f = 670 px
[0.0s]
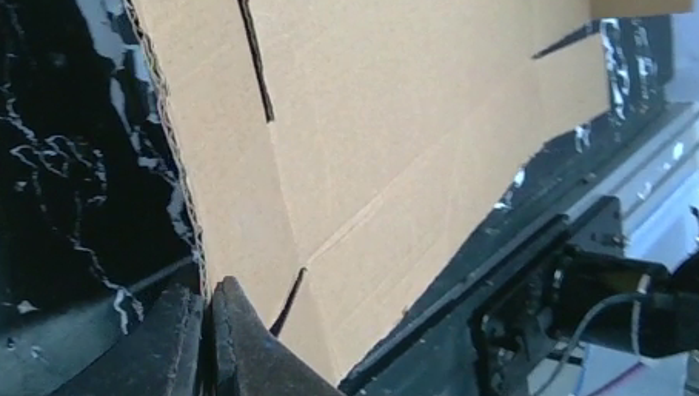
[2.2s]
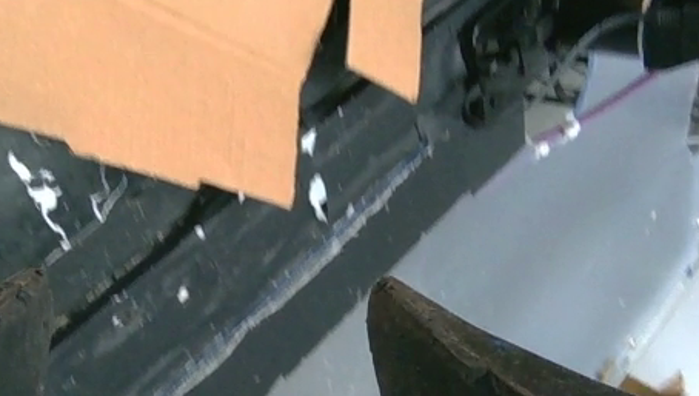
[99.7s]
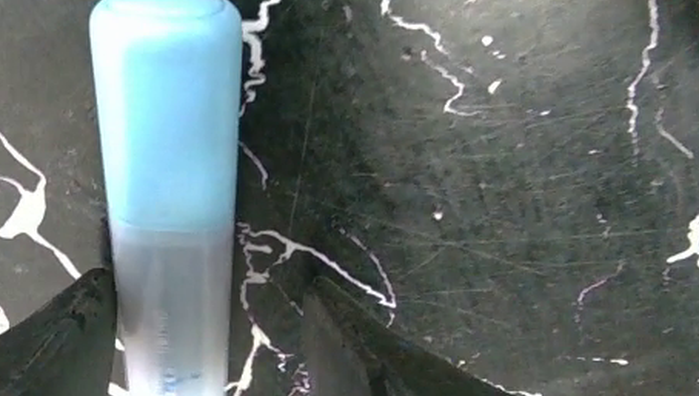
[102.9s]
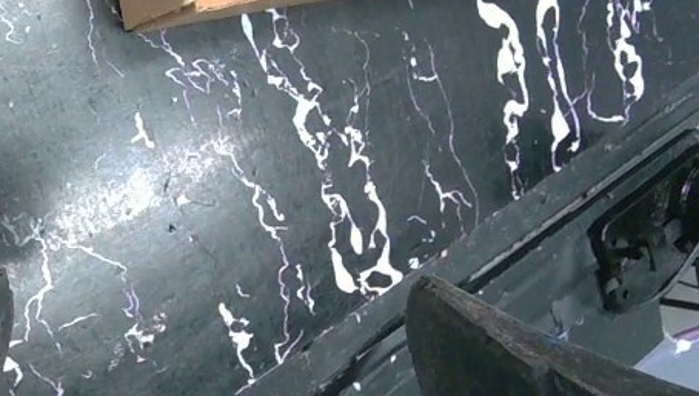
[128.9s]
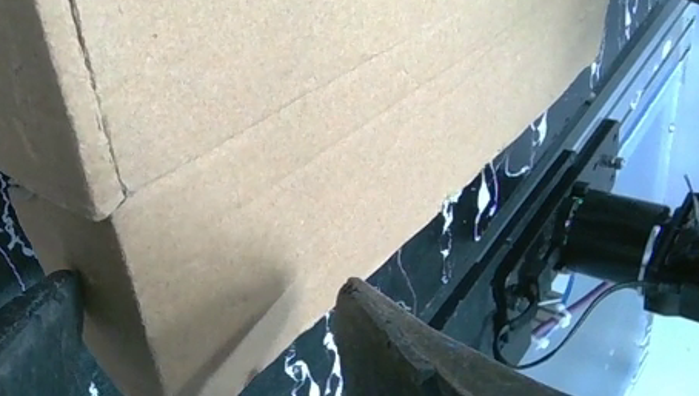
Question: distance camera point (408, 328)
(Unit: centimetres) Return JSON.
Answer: {"answer_cm": 11.0}

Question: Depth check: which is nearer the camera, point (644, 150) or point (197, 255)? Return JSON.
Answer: {"answer": "point (197, 255)"}

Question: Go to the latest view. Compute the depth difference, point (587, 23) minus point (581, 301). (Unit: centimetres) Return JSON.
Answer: {"answer_cm": -32.3}

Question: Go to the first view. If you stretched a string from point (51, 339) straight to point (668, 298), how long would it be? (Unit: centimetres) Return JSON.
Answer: {"answer_cm": 35.7}

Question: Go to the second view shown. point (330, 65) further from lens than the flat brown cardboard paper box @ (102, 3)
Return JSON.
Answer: {"answer": true}

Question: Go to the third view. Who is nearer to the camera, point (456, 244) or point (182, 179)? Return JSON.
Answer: {"answer": "point (182, 179)"}

